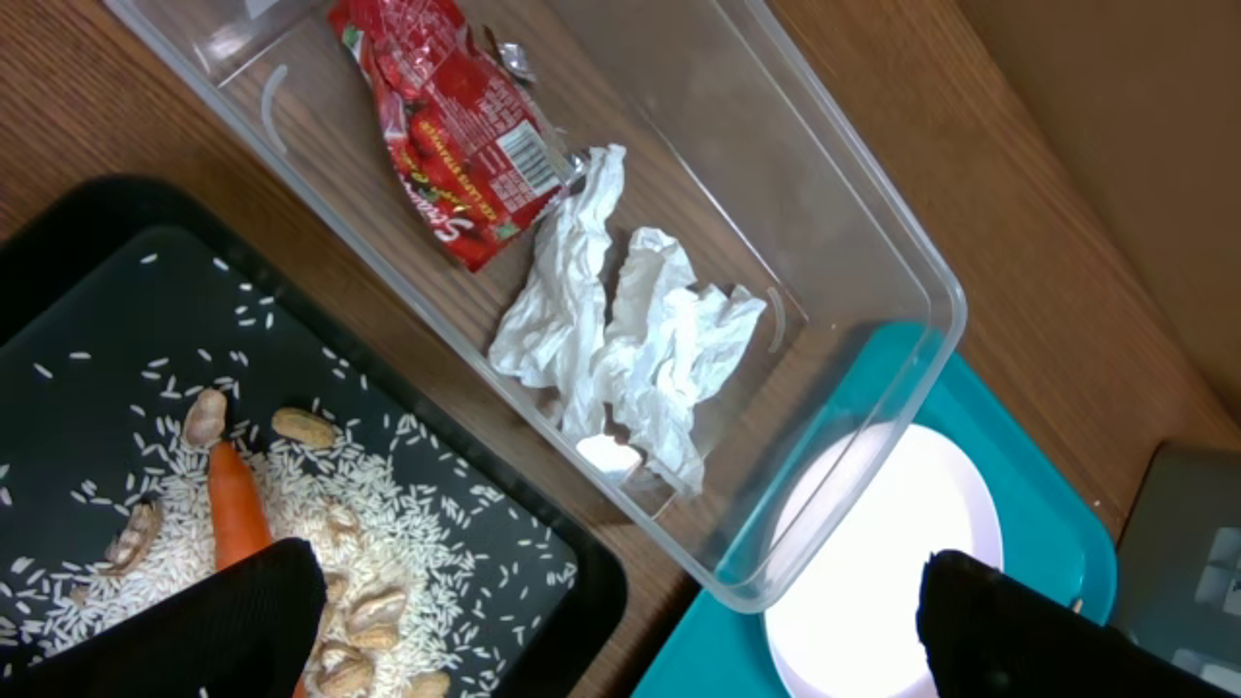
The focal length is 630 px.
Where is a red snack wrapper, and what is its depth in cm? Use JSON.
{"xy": [476, 161], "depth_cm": 28.0}
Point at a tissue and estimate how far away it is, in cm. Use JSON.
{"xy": [549, 338], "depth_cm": 29.7}
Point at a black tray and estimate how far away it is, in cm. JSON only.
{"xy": [127, 216], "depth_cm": 24.8}
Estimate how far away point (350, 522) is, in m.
0.276
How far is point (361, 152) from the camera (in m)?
0.285
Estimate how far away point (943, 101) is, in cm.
43.4
